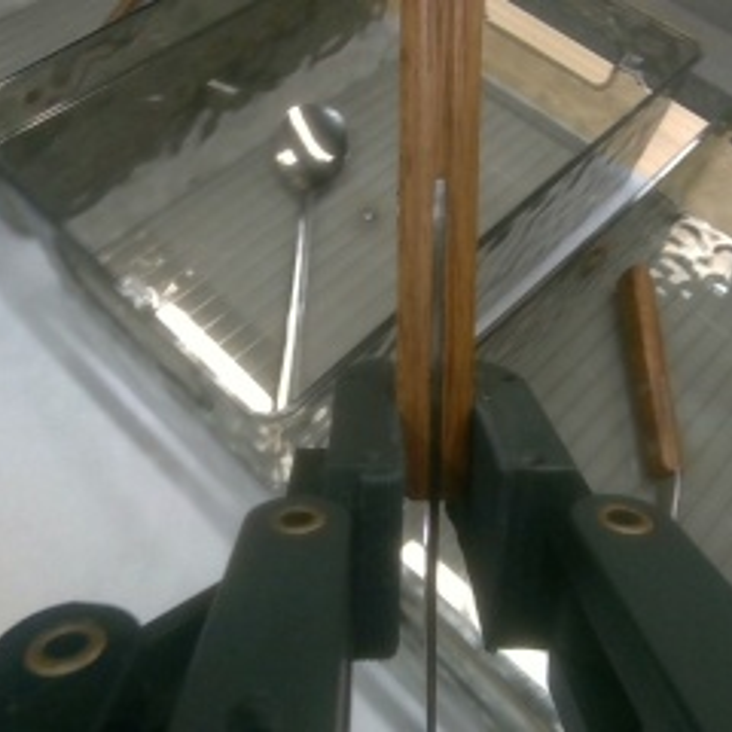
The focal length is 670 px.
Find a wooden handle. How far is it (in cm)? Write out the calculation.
Location: (638, 297)
Endpoints: (631, 270), (666, 478)
Size in the image = sqrt((666 - 631)**2 + (478 - 270)**2) = 211 px
Real size ~ 9.3 cm
Depth = focal length * real size / size in the image = 670 * 9.3 / 211 = 29.5 cm
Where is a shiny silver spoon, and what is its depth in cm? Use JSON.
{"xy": [309, 154], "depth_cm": 32.1}
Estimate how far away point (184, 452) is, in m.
0.26
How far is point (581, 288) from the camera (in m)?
0.29
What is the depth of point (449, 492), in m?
0.09
